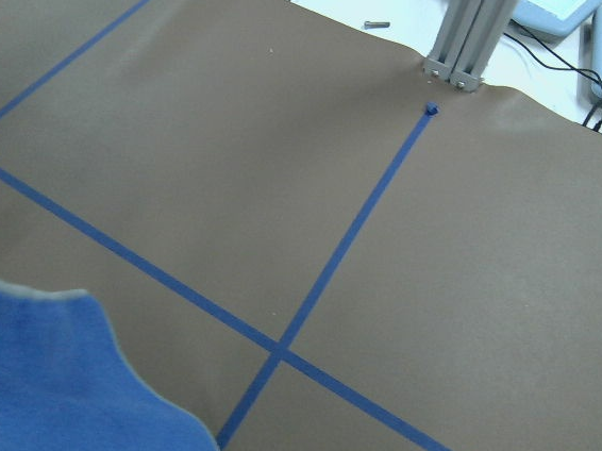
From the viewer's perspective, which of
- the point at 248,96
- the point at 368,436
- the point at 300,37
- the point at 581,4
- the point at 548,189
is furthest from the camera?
the point at 581,4

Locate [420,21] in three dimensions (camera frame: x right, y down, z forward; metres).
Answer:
(0.195, -0.333, 0.802)

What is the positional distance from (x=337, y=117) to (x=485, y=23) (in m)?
0.177

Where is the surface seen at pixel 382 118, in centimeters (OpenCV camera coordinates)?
(9.2, -12.1, 55.6)

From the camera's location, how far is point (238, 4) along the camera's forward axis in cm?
64.6

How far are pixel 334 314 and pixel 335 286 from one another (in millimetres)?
27

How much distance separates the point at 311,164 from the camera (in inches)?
20.45

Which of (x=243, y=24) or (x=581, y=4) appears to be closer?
(x=243, y=24)

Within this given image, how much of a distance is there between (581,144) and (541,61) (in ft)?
0.879

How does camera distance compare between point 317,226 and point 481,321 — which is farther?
point 317,226

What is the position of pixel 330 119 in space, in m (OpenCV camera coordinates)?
(0.033, -0.119, 0.552)

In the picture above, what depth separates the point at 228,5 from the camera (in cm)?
64.5

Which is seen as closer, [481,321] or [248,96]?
[481,321]

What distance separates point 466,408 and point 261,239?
229mm

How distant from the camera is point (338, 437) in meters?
0.386

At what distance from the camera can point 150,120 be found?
0.539m

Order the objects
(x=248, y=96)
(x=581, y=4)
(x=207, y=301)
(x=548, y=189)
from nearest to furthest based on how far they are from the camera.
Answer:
(x=207, y=301) → (x=548, y=189) → (x=248, y=96) → (x=581, y=4)

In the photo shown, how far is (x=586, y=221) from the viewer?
1.639 ft

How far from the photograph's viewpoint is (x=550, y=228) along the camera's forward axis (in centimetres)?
49.4

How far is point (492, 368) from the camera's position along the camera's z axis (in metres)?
0.420

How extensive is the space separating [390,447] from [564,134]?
0.395 m

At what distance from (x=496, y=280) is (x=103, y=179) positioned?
15.61 inches

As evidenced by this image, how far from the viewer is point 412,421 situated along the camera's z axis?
395 millimetres
